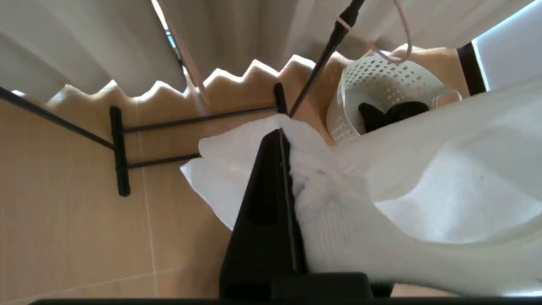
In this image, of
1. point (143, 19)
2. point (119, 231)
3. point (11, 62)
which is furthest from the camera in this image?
point (119, 231)

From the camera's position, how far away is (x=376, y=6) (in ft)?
3.358

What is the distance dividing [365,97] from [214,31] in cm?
77.5

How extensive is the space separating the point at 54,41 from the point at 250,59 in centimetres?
71.4

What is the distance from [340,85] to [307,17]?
29.3 centimetres

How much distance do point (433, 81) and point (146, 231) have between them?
132.4 centimetres

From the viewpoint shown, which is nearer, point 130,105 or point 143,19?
point 143,19

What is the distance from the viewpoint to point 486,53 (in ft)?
4.510

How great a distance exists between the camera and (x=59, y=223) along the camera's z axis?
46.43 inches

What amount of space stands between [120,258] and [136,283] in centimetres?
12.1

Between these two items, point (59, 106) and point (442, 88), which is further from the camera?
point (59, 106)

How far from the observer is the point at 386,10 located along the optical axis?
1032 millimetres

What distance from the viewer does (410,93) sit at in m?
1.224

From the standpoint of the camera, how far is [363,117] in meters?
1.368

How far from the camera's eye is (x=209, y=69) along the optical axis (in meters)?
1.252

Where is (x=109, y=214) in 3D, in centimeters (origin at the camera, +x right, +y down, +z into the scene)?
(-69.0, 26.3, 120.5)

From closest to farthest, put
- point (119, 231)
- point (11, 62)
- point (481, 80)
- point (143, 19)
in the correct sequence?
1. point (143, 19)
2. point (11, 62)
3. point (119, 231)
4. point (481, 80)

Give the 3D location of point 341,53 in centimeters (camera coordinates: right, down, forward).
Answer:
(34.0, -47.6, 136.3)

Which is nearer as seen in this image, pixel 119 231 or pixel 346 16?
pixel 346 16

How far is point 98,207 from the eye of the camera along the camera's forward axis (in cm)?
120.6

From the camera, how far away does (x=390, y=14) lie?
105.1 cm

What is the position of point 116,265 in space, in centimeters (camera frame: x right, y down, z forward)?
(-64.2, 47.0, 117.8)

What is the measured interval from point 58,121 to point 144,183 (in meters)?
0.500
